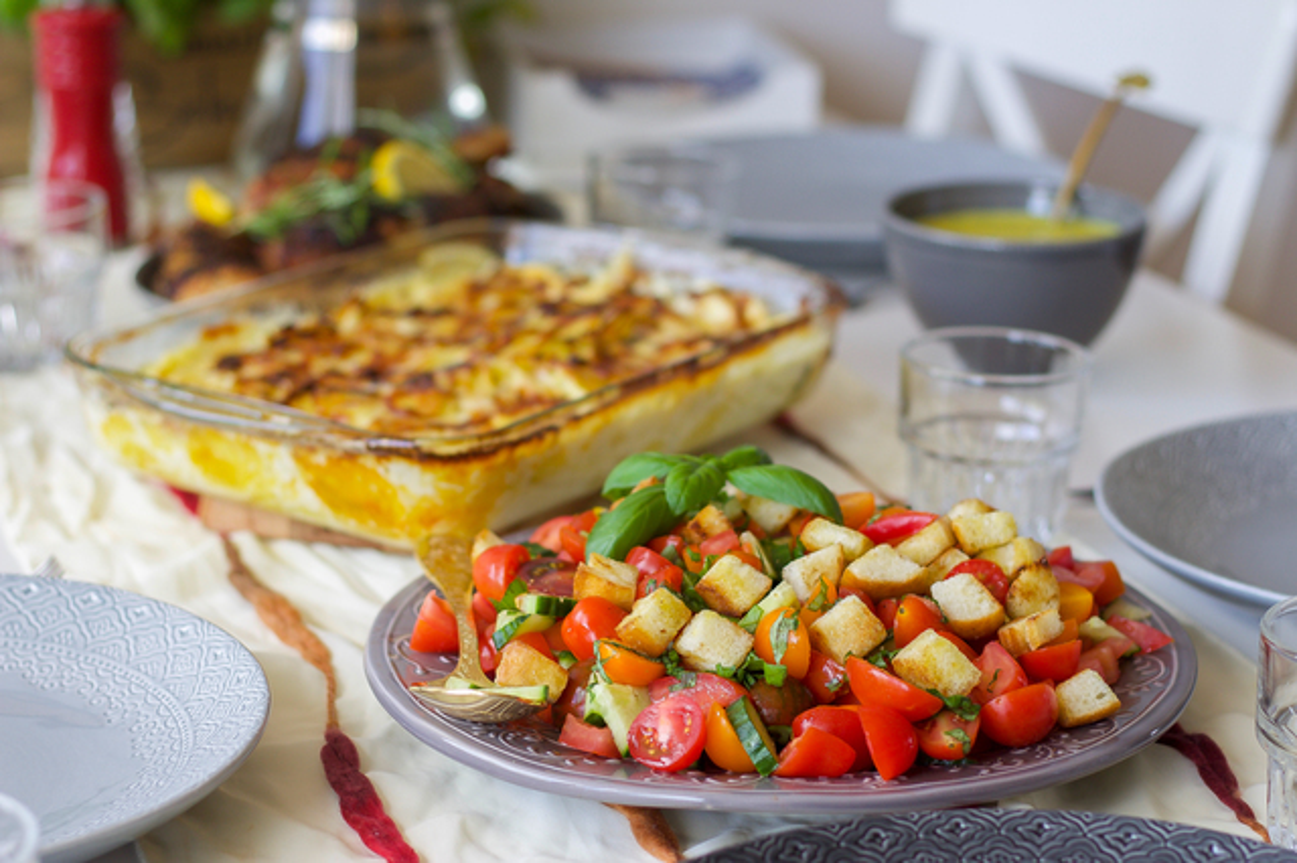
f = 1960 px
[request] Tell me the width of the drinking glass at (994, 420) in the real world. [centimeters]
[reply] 8.5
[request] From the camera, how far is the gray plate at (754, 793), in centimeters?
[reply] 62.5
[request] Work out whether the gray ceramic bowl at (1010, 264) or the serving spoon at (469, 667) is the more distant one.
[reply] gray ceramic bowl
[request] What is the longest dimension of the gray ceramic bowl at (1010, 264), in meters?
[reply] 0.128
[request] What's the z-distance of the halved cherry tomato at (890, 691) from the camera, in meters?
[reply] 0.647
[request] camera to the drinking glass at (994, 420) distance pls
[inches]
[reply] 34.7
